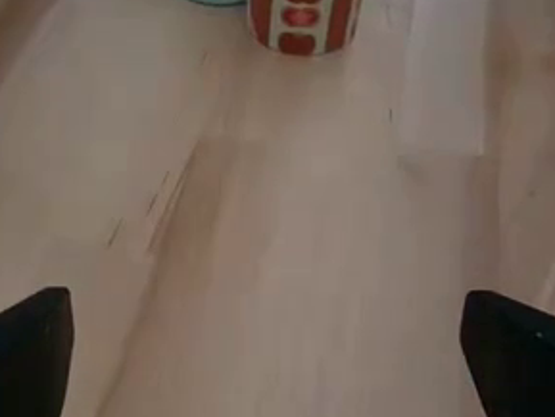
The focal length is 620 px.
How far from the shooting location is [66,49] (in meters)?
0.34

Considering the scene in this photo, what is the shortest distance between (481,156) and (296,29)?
11.6 cm

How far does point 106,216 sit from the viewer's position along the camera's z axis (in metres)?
0.27

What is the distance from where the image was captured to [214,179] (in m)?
0.29

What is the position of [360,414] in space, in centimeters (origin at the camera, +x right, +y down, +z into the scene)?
(2.9, 7.5, 22.8)

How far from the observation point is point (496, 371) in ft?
0.33

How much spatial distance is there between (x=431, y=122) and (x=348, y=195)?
0.07m

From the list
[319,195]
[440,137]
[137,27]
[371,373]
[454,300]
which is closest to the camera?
[371,373]

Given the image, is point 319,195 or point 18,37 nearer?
point 319,195

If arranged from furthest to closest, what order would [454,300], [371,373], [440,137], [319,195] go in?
[440,137] → [319,195] → [454,300] → [371,373]

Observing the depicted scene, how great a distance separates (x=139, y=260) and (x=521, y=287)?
16.0 cm

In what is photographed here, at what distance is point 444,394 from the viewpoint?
0.23m

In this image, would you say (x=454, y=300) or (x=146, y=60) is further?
(x=146, y=60)

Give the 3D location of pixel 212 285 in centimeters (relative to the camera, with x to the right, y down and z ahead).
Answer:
(-2.7, 3.2, 25.5)

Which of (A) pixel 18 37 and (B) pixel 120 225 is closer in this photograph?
(B) pixel 120 225

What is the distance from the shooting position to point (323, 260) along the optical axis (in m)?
0.27

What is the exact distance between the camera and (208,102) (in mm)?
320

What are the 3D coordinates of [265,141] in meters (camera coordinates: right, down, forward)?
(-0.006, -0.033, 0.307)

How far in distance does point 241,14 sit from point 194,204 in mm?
144

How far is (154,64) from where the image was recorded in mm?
335

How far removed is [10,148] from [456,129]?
221 mm

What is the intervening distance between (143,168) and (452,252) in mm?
144

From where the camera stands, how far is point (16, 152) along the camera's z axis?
0.949 feet
